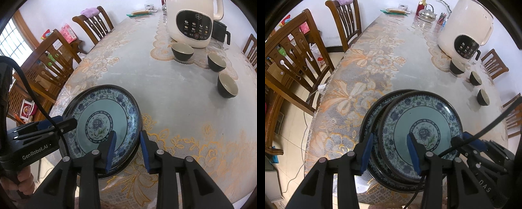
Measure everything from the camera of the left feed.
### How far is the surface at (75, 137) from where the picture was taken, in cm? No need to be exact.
15 cm.

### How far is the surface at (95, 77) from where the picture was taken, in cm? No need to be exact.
24 cm.

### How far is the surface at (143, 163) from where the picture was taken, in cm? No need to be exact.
13 cm.

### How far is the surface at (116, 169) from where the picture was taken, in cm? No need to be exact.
11 cm.

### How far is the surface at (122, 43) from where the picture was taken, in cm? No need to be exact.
30 cm.

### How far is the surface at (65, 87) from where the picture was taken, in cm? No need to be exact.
26 cm.

